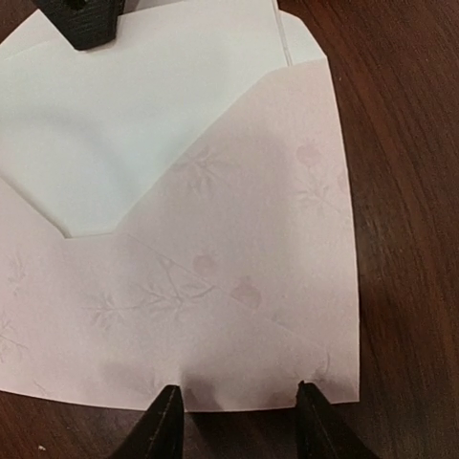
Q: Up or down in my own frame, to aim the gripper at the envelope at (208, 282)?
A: up
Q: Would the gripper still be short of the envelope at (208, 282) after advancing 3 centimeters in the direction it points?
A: no
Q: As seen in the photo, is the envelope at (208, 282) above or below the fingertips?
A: above
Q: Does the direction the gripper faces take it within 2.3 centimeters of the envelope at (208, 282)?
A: no
